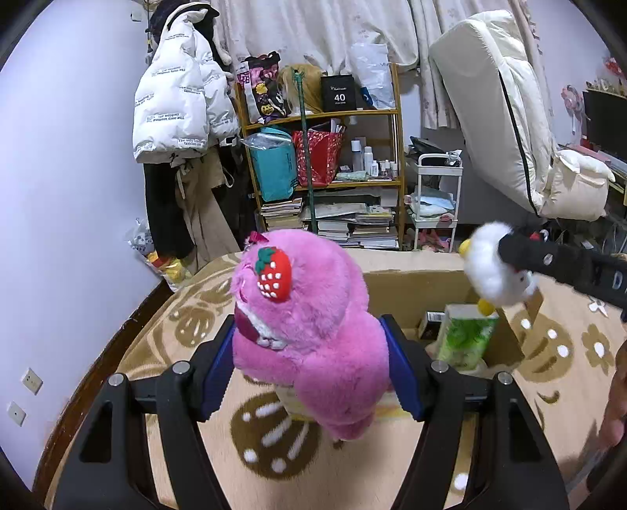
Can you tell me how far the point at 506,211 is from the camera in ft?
3.86

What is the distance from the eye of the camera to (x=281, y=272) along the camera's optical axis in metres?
0.08

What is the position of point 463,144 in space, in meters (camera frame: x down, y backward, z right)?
(-0.614, -1.038, 0.851)

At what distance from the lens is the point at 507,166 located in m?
0.59

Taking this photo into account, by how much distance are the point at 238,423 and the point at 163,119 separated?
0.85 m

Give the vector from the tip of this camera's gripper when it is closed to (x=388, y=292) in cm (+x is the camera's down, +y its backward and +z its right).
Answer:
(1.1, -16.0, 9.9)

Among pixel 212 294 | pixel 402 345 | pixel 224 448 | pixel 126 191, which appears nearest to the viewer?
pixel 402 345

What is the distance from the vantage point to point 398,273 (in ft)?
0.92

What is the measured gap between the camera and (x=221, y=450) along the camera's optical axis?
0.20 m

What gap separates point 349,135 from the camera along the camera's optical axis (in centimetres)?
114.5

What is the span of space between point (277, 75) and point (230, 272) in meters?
0.89

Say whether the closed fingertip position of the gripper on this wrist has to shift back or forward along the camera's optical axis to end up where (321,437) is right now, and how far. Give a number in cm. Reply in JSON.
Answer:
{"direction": "forward", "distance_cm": 8.9}

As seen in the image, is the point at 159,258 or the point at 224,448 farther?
the point at 159,258

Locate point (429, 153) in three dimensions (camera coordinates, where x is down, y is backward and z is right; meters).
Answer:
(-0.383, -0.771, 0.447)

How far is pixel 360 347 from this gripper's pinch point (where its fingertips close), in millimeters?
46

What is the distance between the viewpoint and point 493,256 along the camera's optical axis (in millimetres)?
119

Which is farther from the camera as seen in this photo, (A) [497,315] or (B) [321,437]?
(B) [321,437]

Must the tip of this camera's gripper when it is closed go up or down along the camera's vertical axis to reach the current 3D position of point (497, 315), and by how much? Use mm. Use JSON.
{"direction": "down", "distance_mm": 21}

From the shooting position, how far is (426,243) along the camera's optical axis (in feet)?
3.70

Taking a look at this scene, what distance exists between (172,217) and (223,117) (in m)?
0.48

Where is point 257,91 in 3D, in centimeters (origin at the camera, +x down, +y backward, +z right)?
(-68.4, -82.5, -21.9)

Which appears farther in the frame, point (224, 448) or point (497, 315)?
point (224, 448)

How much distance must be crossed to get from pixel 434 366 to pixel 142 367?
1.449 ft

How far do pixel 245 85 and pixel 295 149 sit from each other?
0.37 m

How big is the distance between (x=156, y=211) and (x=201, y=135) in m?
0.40

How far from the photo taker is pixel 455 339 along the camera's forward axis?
0.614 feet

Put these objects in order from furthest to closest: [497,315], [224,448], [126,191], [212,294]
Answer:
1. [126,191]
2. [212,294]
3. [224,448]
4. [497,315]
